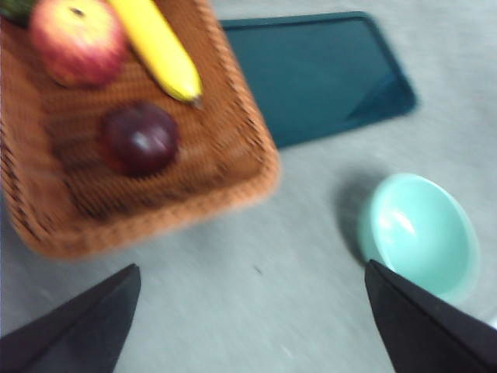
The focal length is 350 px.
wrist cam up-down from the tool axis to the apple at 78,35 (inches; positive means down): -3
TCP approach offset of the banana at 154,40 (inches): 9
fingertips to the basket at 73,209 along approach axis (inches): 6
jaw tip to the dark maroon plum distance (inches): 7
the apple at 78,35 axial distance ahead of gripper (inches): 7
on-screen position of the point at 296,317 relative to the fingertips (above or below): below
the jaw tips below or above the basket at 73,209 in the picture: below
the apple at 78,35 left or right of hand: left
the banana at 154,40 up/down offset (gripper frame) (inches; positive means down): -3
